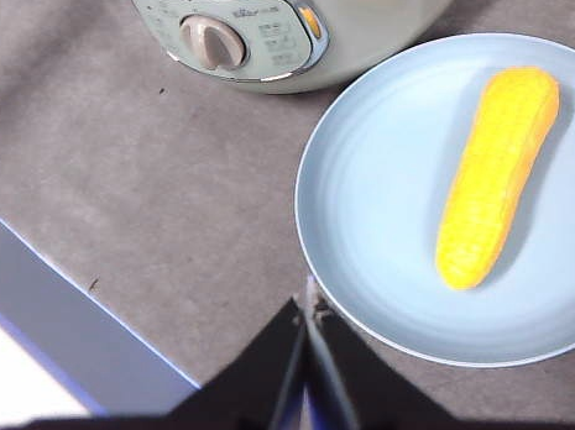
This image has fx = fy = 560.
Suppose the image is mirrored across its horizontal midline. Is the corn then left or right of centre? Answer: right
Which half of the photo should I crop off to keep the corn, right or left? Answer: left
